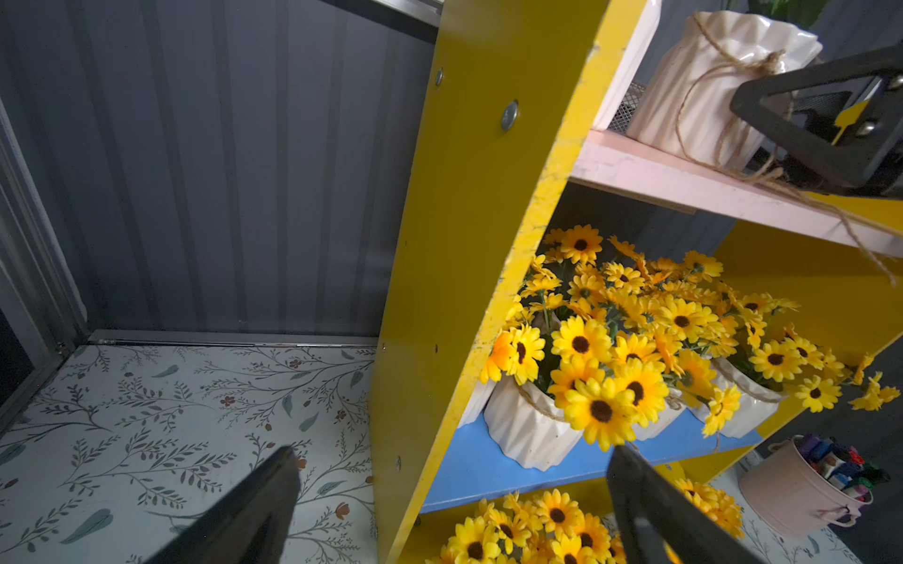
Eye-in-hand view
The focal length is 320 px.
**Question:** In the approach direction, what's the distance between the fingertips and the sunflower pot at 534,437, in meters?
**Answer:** 0.127 meters in the pointing direction.

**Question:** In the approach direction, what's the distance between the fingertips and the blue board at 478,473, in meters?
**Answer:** 0.117 meters in the pointing direction.

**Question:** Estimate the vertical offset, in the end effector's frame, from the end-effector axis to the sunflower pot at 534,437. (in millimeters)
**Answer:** The gripper should go 152 millimeters down.

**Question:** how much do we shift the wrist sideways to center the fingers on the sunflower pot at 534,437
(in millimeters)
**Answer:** Something like 73 millimeters to the right.

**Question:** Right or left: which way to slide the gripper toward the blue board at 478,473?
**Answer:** Confirmed: right.

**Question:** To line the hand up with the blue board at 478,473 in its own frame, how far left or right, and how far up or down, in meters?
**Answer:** It's 0.024 meters to the right and 0.182 meters down in the gripper's frame.

